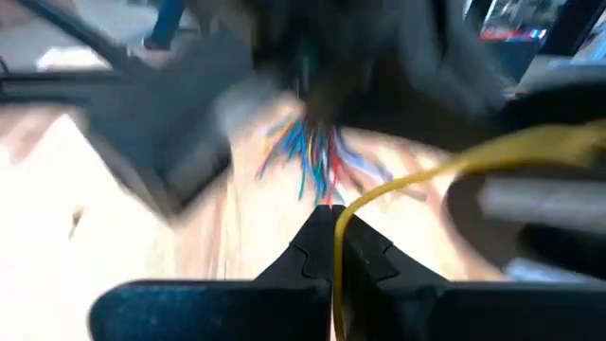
What's the extra depth of the point at (525, 55) beyond the point at (424, 111)?
(A) 172.6 cm
(B) 343.3 cm
A
How far does the point at (300, 77) lie from the point of view of this shot?
(A) 9.4 cm
(B) 16.2 cm
(C) 27.8 cm
A
How distant is the point at (525, 55) from the point at (431, 45)?
(A) 347.7 cm
(B) 225.9 cm
B
The point at (576, 46) — depth?
(A) 247.8 cm
(B) 124.0 cm
A
For the point at (35, 98) and the point at (431, 45), which is farther from the camera?
(A) the point at (431, 45)
(B) the point at (35, 98)
B
i need the depth for the point at (535, 18)
(A) 611.7 cm
(B) 256.5 cm
(C) 396.1 cm
B
